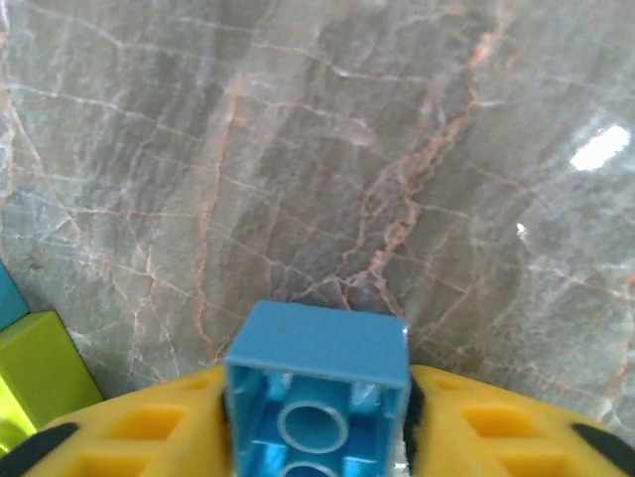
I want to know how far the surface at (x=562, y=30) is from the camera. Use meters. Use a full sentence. The estimated depth of the surface at (x=562, y=30) from the camera is 0.061 meters.
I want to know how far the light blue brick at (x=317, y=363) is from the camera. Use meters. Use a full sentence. The estimated depth of the light blue brick at (x=317, y=363) from the camera is 0.067 meters.
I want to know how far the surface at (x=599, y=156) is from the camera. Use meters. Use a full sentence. The estimated depth of the surface at (x=599, y=156) from the camera is 0.067 meters.
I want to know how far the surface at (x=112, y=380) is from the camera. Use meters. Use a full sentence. The estimated depth of the surface at (x=112, y=380) from the camera is 0.109 meters.
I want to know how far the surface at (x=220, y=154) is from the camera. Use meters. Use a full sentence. The estimated depth of the surface at (x=220, y=154) from the camera is 0.078 meters.
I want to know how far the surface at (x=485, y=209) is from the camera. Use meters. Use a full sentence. The estimated depth of the surface at (x=485, y=209) from the camera is 0.073 meters.
